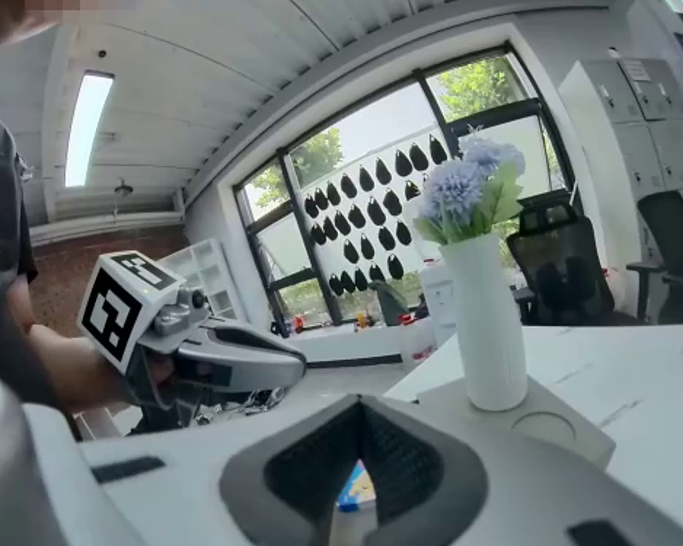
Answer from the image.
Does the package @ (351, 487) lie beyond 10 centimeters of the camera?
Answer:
yes
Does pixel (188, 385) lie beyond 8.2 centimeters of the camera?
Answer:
yes
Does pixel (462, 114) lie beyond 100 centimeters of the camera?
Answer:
yes
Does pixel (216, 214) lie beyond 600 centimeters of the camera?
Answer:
no
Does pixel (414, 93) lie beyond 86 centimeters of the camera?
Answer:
yes
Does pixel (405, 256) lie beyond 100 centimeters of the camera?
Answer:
yes
